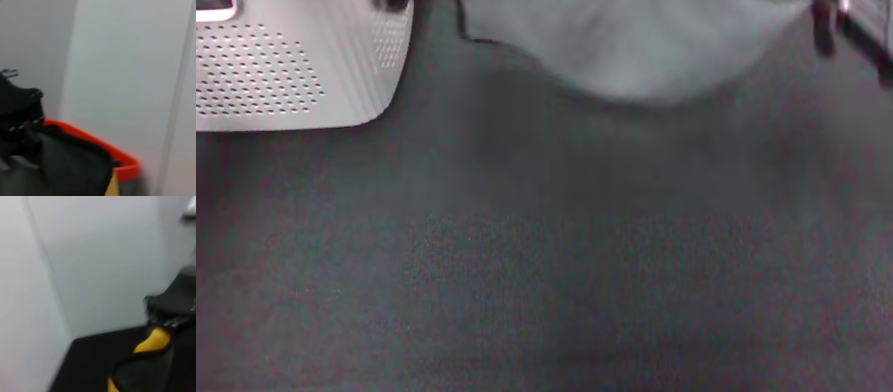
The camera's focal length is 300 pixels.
Pixel (186, 193) is how far from the camera? Tell me briefly.
=> Depth: 0.560 metres.
Pixel (77, 2) is how far from the camera? Tell me briefly.
=> Depth: 0.848 metres.
Pixel (90, 26) is how far from the camera? Tell me briefly.
=> Depth: 0.830 metres.
Pixel (180, 55) is how far from the camera? Tell me briefly.
=> Depth: 0.594 metres.
Pixel (89, 86) is how far from the camera? Tell me briefly.
=> Depth: 0.815 metres.
Pixel (135, 127) is how far from the camera? Tell me briefly.
=> Depth: 0.671 metres.
Compute the depth of pixel (167, 183) in camera coordinates. Tell me briefly.
=> 0.595 metres or so.
